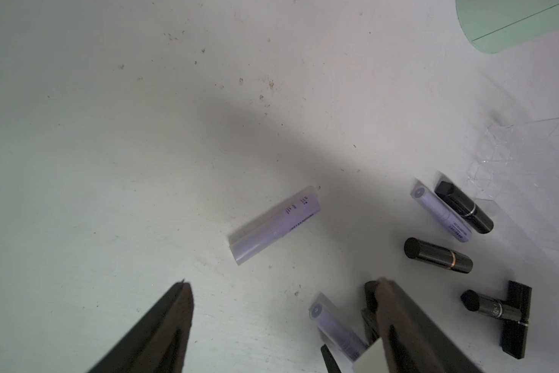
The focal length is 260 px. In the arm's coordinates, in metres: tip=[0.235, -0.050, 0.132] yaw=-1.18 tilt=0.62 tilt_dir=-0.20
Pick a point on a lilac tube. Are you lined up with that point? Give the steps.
Lilac tube: pixel (297, 212)
Going straight down, the gripper lands at: (231, 219)
Error right in the image ≈ 0.053 m
Error up in the image ≈ 0.004 m
Image right, in the arm's axes = (cos(yaw), sin(yaw)) = (cos(-1.18), sin(-1.18)) = (0.381, -0.925)
Image up, in the arm's axes = (-sin(yaw), cos(yaw)) = (0.925, 0.381)
Move = error right * image right + error up * image up = 0.053 * (0.381, -0.925) + 0.004 * (0.925, 0.381) = (0.024, -0.048) m
New position = tip + move = (0.235, -0.050) + (0.024, -0.048) = (0.259, -0.098) m
Length of the move = sqrt(0.024^2 + (-0.048)^2) = 0.054 m
Lined up (within 0.02 m)? 0.054 >= 0.02, so no
